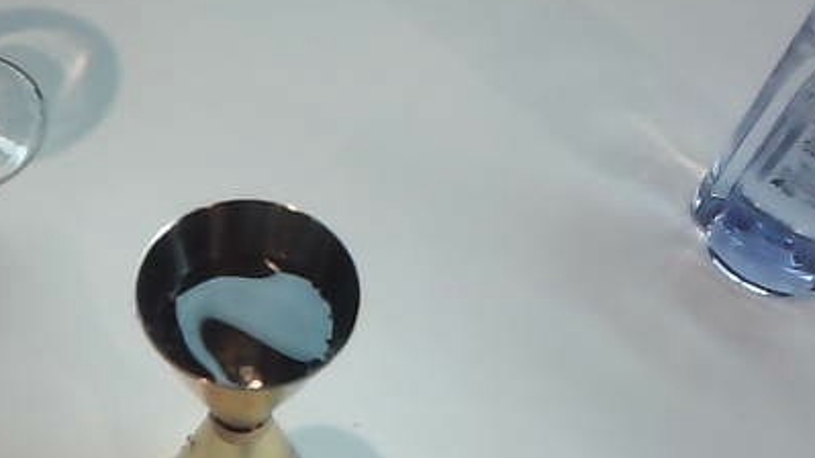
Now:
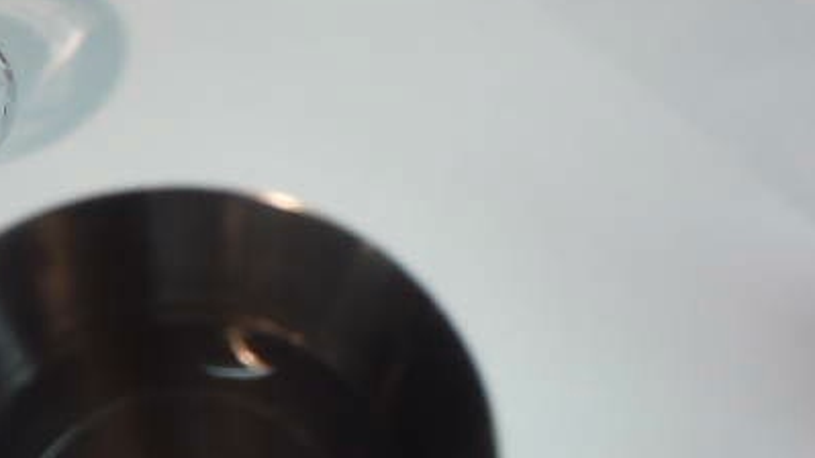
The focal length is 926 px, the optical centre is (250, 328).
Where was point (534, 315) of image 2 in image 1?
[407, 249]
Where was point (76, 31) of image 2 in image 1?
[81, 55]
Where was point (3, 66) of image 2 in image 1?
[33, 87]
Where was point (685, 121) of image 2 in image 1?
[508, 111]
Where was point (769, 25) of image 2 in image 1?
[569, 36]
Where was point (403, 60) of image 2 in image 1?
[317, 72]
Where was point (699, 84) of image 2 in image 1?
[519, 83]
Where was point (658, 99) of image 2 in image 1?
[491, 95]
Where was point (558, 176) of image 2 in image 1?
[424, 154]
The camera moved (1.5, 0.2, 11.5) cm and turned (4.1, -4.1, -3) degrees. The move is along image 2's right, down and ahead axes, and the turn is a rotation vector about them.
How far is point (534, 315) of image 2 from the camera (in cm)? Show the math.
Same point in image 1: (407, 249)
Lens distortion: small
With the camera's turn undone = (407, 249) rotated by (-4.1, 4.1, 3) degrees = (478, 325)
Disparity in x = 478 − 534 = -56 px
Pixels from centre = 478 − 250 = 228 px
Depth = (focal length × move right − pixels from centre × move ahead) / disparity = (926 × 1.5 − 228 × 11.5) / (-56) = (1389 − 2622) / (-56) = -1233 / (-56) = 22.0 cm
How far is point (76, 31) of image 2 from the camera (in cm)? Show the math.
Same point in image 1: (81, 55)
Lens distortion: small
With the camera's turn undone = (81, 55) rotated by (-4.1, 4.1, 3) degrees = (163, 121)
Disparity in y = 121 − 31 = 90 px
Pixels from centre = 121 − 328 = -207 px
Depth = (focal length × move down − pixels from centre × move ahead) / disparity = (926 × 0.2 − (-207) × 11.5) / 90 = (185.2 − (-2380.5)) / 90 = 2565.7 / 90 = 28.5 cm
